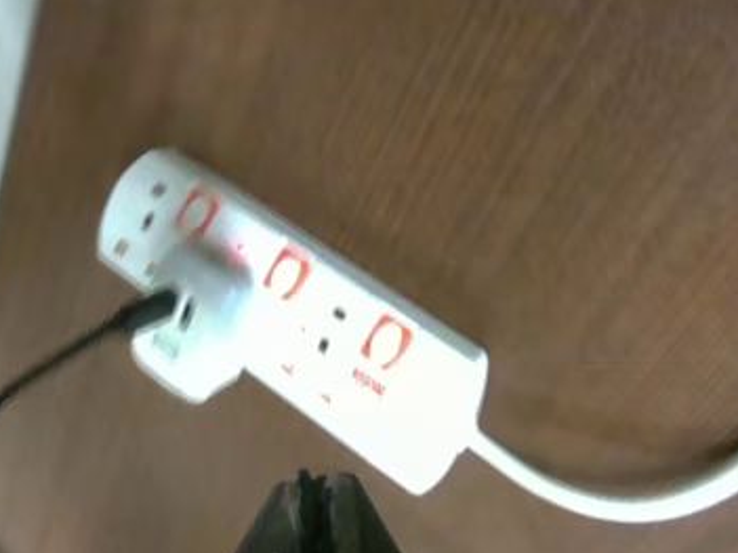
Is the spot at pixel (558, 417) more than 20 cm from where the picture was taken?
yes
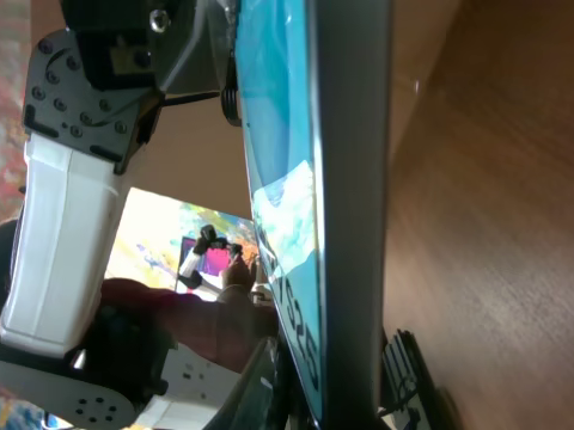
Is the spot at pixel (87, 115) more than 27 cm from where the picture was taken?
no
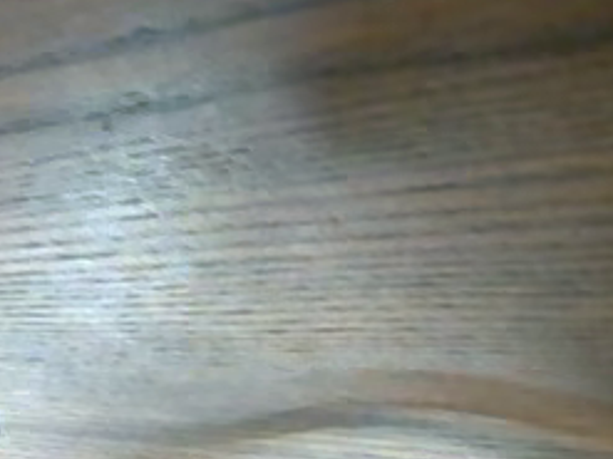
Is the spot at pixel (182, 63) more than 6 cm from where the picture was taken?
yes
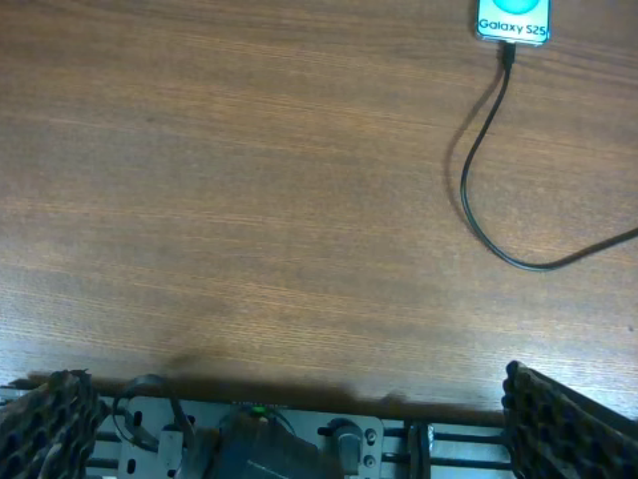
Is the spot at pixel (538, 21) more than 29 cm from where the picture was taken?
yes
